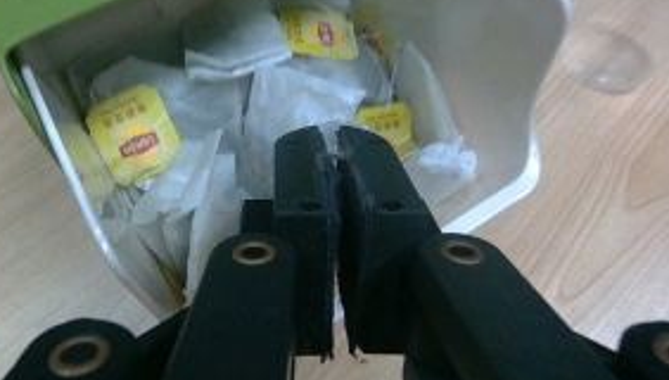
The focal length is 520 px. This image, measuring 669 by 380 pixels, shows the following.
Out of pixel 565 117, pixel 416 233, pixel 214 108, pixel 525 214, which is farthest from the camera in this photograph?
pixel 565 117

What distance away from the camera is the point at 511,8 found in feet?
0.514

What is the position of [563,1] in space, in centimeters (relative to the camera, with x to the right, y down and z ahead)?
(6.1, -5.1, 14.2)

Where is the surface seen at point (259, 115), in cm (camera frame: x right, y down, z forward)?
(-2.7, -2.7, 18.1)

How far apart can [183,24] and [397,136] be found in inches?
3.84

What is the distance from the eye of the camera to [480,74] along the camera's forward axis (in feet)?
0.593

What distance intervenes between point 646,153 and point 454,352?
241 millimetres

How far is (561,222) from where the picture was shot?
0.796 feet

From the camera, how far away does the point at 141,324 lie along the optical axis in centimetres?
21.2

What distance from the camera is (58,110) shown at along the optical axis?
0.435 ft

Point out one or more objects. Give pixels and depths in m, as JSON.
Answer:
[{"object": "drawer", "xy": [492, 24], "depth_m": 0.166}]

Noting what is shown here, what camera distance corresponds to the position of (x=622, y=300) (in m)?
0.228

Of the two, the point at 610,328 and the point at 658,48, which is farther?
the point at 658,48

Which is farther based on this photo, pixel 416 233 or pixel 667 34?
pixel 667 34

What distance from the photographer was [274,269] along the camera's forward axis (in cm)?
7.0

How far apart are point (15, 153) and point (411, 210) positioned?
0.782ft

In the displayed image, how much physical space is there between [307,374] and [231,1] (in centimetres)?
15.0

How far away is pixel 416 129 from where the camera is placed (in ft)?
0.686
